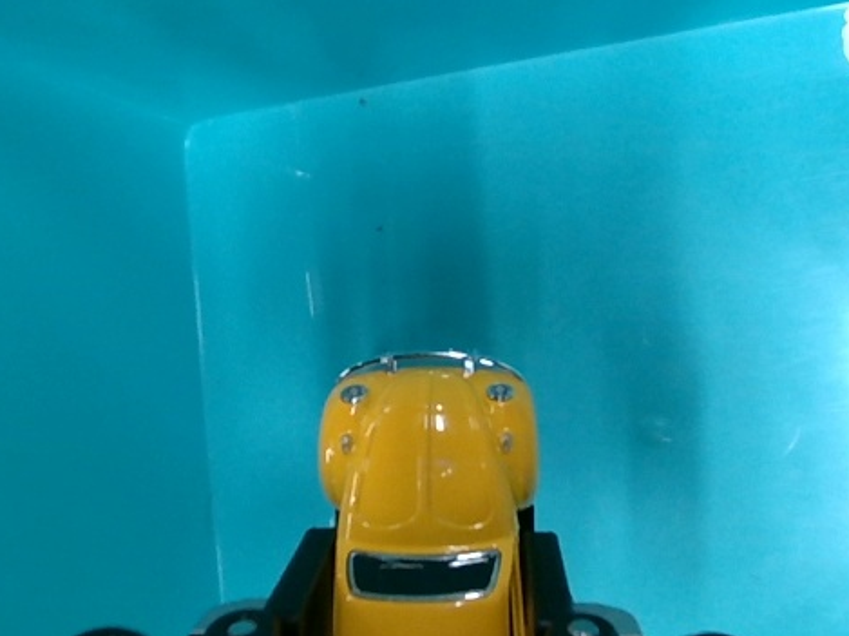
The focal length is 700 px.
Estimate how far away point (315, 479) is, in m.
0.222
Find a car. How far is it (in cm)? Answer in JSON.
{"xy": [429, 432], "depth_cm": 14.5}
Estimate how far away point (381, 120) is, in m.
0.215
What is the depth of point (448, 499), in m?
0.138
